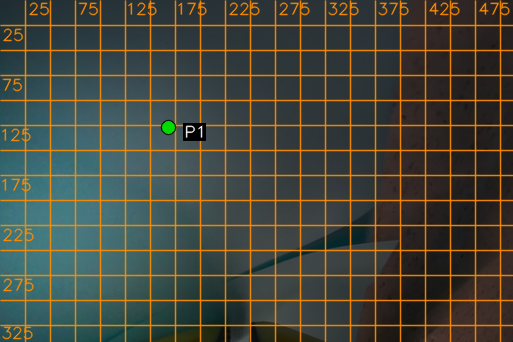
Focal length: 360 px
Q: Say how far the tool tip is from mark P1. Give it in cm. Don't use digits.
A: six centimetres
